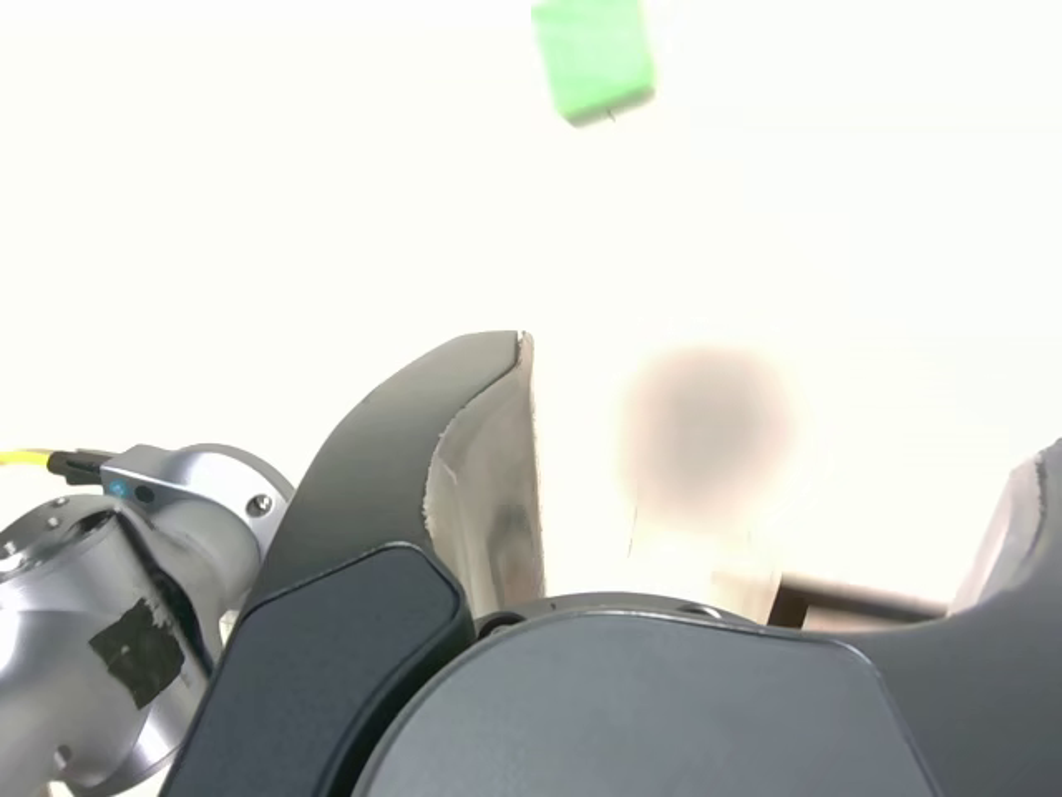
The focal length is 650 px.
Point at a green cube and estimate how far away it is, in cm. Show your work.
Position in the image: (593, 62)
Endpoints: (545, 67), (649, 44)
Span in the image = √((649 - 545)² + (67 - 44)²) = 107 px
True span ≈ 4.1 cm
Depth = focal length × true span / span in the image = 650 × 4.1 / 107 = 24.9 cm
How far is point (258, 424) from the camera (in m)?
0.353
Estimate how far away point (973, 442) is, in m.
0.296
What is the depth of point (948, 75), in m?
0.248
